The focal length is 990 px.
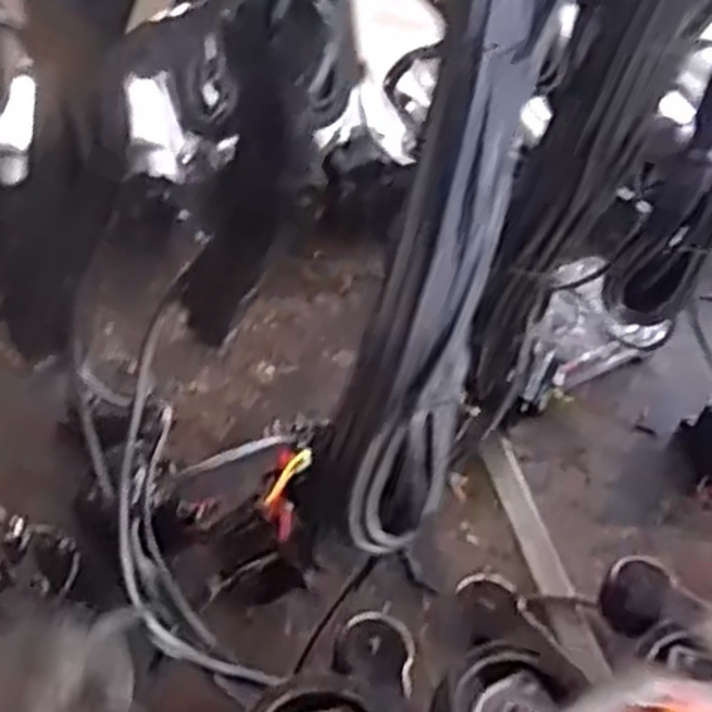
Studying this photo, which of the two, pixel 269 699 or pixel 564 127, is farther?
pixel 269 699

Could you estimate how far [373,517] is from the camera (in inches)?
19.41

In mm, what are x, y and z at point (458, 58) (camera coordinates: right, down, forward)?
(46, -133, 437)

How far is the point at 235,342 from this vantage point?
1.13 m

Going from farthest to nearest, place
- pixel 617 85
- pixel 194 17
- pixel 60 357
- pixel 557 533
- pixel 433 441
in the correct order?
pixel 557 533 > pixel 60 357 > pixel 617 85 > pixel 433 441 > pixel 194 17

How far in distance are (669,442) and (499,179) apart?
0.77 meters

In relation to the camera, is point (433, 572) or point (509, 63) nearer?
point (509, 63)

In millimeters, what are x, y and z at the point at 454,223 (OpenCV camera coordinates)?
(45, -61, 448)

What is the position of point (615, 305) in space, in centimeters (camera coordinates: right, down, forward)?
(18.9, -3.7, 72.6)

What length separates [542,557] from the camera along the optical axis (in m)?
0.98

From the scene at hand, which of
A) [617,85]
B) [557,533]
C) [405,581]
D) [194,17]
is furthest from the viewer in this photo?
[557,533]

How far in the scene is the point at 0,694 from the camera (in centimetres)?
48.3

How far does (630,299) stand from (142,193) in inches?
24.89

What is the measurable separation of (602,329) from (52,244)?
78.9 centimetres

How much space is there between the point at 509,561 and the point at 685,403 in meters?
0.31

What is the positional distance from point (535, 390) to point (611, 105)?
52.6 cm

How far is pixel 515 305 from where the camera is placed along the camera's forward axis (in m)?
0.67

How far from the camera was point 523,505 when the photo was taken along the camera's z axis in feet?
3.34

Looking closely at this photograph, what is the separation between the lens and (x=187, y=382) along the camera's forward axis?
3.557ft

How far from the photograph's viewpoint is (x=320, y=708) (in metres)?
0.67

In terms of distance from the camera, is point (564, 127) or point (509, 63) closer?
point (509, 63)

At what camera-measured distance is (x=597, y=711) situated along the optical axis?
0.33 metres

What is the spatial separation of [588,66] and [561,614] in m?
0.58
